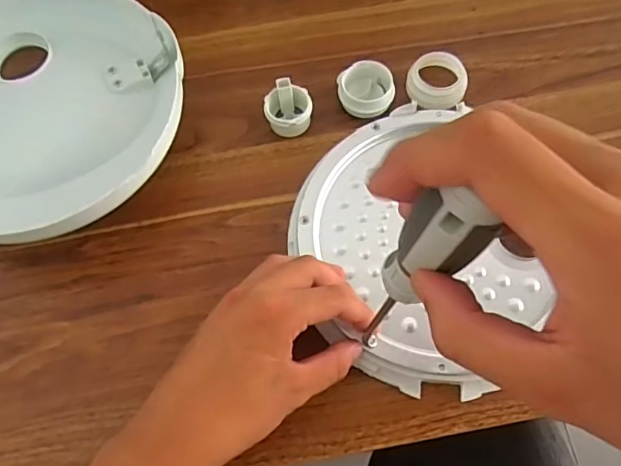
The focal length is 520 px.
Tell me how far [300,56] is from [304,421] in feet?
0.934

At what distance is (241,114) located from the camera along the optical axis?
1.334 ft

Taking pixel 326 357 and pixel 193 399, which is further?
pixel 326 357

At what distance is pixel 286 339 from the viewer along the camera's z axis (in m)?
0.265

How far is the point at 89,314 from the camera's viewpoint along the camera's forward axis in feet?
1.139

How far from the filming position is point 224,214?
1.234 feet

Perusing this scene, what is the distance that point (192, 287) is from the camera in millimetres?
352

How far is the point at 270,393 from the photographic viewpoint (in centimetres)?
25.9

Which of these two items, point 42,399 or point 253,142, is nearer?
point 42,399

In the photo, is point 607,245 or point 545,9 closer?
point 607,245

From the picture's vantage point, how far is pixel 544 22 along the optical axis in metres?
0.438

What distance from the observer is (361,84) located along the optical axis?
1.318 feet

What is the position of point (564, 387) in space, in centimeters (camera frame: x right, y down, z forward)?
(6.9, 4.2, 14.1)

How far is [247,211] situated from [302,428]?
0.153m

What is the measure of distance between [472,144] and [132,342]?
27.7cm

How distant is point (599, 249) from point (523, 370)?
0.047 metres

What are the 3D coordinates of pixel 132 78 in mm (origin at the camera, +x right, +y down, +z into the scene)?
(-129, -112, 378)

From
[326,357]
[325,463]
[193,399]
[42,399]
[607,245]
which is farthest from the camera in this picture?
[325,463]

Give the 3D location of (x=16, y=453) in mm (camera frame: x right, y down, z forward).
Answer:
(-178, 133, 315)

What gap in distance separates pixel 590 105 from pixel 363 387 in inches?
11.01

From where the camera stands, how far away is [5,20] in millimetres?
394

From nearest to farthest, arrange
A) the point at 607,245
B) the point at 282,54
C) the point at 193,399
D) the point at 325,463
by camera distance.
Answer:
1. the point at 607,245
2. the point at 193,399
3. the point at 282,54
4. the point at 325,463

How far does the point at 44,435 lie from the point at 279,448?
0.146 metres
